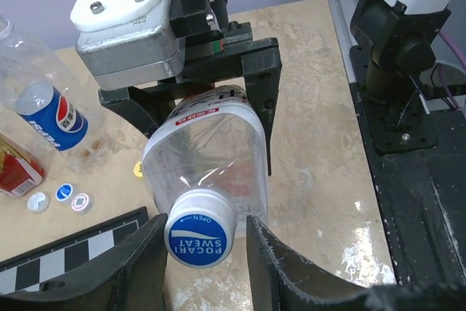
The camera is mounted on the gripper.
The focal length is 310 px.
<question>Is the separation between the white bottle cap @ (203, 217) and the tool tip below 4 cm?
A. No B. Yes</question>
<answer>B</answer>
